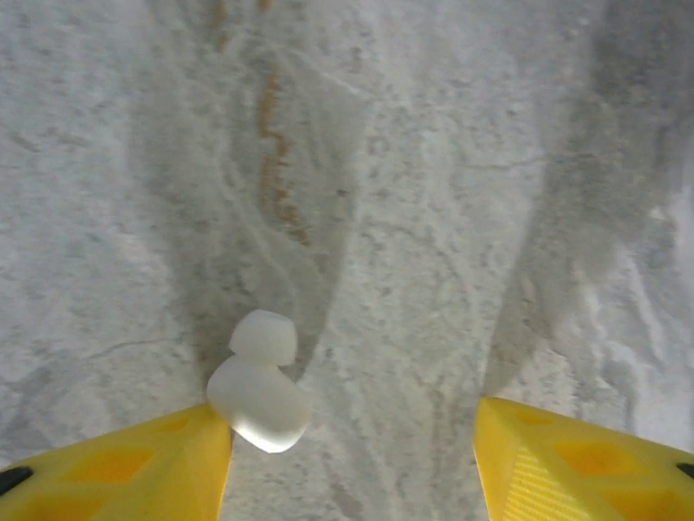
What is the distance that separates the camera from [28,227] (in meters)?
0.083

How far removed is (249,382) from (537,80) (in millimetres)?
82

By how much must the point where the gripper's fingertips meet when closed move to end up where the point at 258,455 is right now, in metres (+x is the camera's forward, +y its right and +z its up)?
(0.003, -0.022, -0.009)

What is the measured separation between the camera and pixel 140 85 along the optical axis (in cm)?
7.8

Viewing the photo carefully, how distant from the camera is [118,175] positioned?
82 millimetres

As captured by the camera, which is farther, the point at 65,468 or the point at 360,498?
the point at 360,498

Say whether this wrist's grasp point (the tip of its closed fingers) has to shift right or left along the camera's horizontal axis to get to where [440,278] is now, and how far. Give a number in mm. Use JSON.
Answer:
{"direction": "right", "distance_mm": 18}

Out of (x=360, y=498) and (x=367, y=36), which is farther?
(x=360, y=498)

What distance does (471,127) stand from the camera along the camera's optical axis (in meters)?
0.083

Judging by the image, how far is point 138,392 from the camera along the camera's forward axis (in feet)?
0.301

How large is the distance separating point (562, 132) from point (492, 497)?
74mm

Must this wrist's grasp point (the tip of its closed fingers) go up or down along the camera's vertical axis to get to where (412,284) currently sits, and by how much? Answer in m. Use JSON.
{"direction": "up", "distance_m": 0.030}

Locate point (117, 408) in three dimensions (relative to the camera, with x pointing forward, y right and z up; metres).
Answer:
(0.092, -0.051, -0.033)

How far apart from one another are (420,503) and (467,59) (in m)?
0.099

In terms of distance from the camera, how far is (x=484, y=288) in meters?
0.090

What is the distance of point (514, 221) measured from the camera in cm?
8.7

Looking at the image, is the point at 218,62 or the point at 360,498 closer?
the point at 218,62

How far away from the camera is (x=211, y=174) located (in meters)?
0.083

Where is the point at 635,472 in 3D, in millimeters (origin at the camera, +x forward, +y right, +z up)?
(62, 43, -31)

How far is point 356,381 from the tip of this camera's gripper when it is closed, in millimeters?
9

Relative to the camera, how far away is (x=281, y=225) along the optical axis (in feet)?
0.280

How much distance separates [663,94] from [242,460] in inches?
4.64

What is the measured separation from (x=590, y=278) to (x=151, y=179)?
9.3 cm

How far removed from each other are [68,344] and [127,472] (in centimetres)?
3.3

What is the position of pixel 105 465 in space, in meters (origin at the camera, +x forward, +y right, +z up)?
(0.071, -0.041, -0.034)
